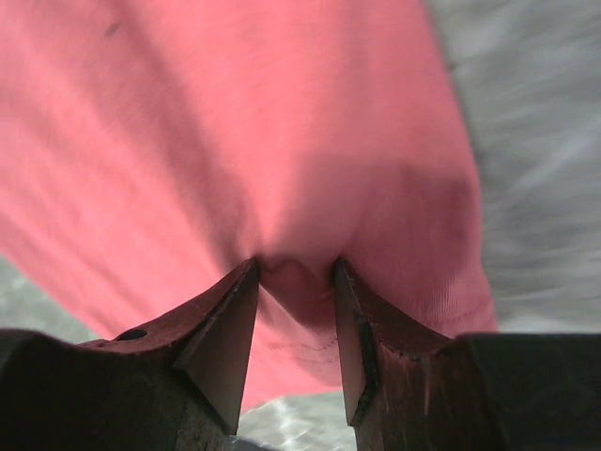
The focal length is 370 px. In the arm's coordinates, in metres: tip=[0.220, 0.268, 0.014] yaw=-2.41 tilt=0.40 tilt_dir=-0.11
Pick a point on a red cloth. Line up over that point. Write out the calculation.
Red cloth: pixel (184, 138)
Going straight down, the gripper lands at: (294, 269)
Gap right in the image: about -0.044 m
Gap up in the image: about 0.048 m
Image right, in the arm's axes = (cos(yaw), sin(yaw)) = (cos(-2.41), sin(-2.41)) = (-0.744, -0.668)
Image up, in the arm's axes = (-sin(yaw), cos(yaw)) = (0.668, -0.744)
Move = gap right * image right + gap up * image up = -0.044 * (-0.744, -0.668) + 0.048 * (0.668, -0.744) = (0.065, -0.006) m
New position = tip + move = (0.220, 0.268) + (0.065, -0.006) = (0.285, 0.262) m
Length of the move = sqrt(0.065^2 + (-0.006)^2) = 0.065 m
Lined up to begin with (within 0.02 m)? 0.065 >= 0.02, so no
